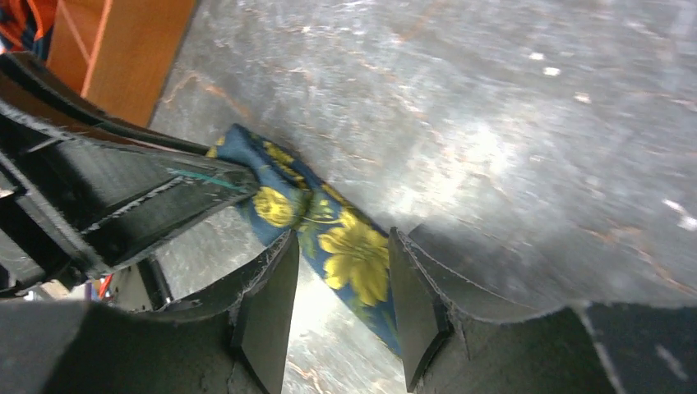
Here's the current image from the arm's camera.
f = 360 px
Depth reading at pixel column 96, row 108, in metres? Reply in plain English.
I'd estimate 0.179 meters.

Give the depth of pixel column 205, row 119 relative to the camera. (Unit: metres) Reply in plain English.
It's roughly 0.248 meters from the lens.

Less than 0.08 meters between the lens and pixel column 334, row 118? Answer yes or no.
No.

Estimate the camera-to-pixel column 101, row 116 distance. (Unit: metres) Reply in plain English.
Somewhere near 0.174 meters.

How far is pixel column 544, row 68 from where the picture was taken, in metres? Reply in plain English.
0.121 meters or so.

